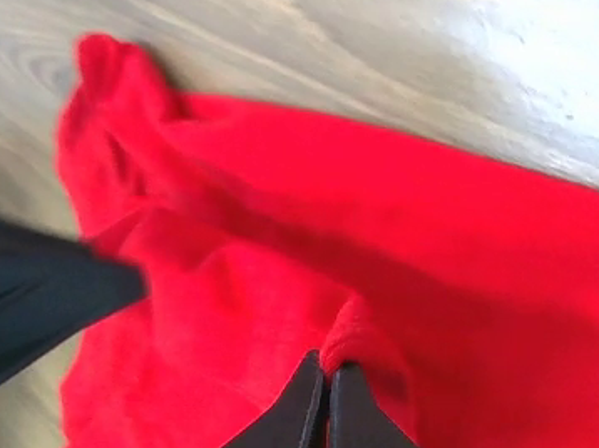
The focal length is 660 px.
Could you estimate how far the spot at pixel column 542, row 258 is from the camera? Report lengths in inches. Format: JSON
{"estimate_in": 7.4}
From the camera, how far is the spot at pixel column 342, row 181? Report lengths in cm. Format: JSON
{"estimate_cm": 23.3}
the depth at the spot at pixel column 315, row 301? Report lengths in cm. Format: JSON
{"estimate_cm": 22.6}
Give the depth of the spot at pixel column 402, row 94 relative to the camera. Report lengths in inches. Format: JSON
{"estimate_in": 8.7}
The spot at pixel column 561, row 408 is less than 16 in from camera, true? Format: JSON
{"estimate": true}
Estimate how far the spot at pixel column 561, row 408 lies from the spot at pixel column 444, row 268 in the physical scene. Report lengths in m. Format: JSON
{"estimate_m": 0.057}
